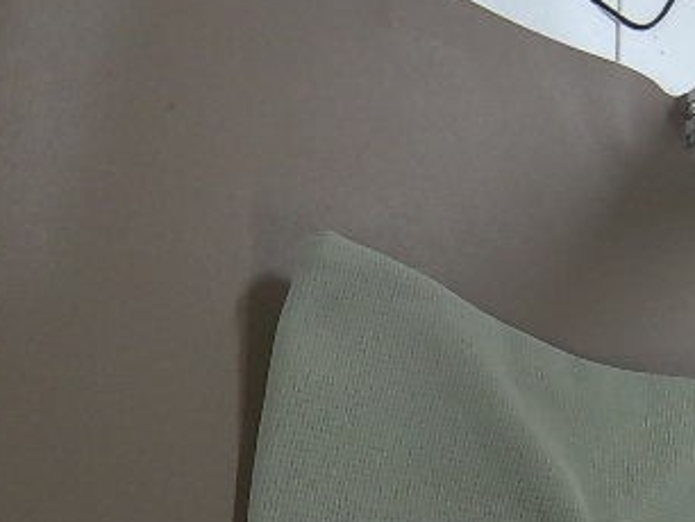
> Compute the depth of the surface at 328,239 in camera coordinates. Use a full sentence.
In this image, the depth of the surface at 328,239 is roughly 40.1 cm.
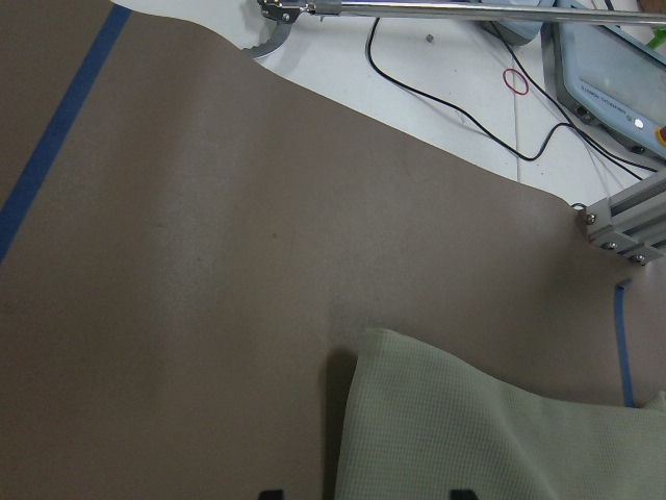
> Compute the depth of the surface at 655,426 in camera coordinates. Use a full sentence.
In this image, the depth of the surface at 655,426 is roughly 32.2 cm.
